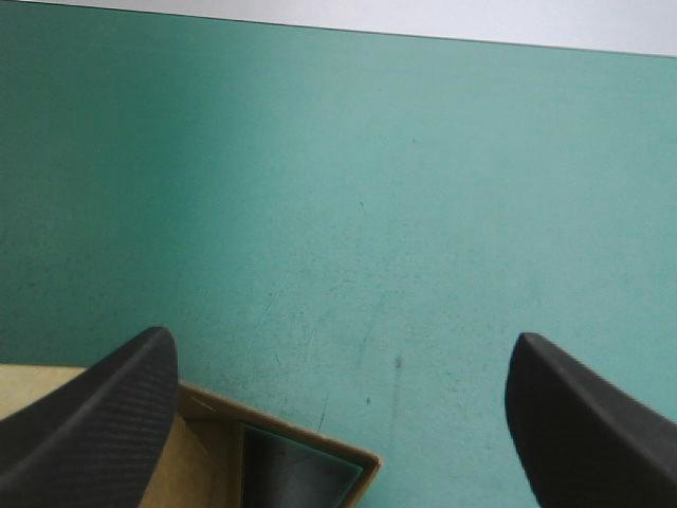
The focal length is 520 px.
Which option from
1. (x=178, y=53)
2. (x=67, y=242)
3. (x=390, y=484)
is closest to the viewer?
(x=390, y=484)

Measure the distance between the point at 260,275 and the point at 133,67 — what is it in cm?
28.3

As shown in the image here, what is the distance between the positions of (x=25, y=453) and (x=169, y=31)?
59.4 cm

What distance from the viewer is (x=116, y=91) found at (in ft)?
1.790

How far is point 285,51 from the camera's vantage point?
0.577 meters

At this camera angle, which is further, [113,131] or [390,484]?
[113,131]

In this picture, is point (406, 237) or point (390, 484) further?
point (406, 237)

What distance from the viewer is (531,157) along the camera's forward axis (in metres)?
0.517

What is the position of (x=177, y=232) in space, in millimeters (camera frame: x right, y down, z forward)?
(-144, 3, 471)

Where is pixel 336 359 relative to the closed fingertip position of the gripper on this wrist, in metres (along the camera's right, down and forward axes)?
(-0.002, 0.072, 0.299)

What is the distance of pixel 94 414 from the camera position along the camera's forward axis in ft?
0.277

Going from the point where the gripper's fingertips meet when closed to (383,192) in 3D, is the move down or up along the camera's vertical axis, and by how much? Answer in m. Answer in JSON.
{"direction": "up", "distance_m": 0.068}

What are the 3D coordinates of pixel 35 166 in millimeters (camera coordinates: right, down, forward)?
(-286, -60, 500)

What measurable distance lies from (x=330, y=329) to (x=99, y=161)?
277 mm

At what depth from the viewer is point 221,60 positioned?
0.568m

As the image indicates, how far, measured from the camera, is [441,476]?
38.4 centimetres

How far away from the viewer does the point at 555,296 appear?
17.69 inches

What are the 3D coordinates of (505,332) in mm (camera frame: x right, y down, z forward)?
(139, 86, 434)

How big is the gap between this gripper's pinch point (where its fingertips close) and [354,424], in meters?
0.300

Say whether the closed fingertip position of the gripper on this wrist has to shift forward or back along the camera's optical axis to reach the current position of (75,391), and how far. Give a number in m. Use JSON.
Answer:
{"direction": "back", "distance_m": 0.033}

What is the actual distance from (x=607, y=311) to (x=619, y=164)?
0.158 m

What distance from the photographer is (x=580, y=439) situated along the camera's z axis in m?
0.090

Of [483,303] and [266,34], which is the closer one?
[483,303]

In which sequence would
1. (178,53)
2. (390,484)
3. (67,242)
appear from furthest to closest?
1. (178,53)
2. (67,242)
3. (390,484)

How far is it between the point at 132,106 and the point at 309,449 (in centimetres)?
37.4

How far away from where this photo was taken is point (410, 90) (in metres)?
0.555

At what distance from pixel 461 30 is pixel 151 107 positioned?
13.65 inches
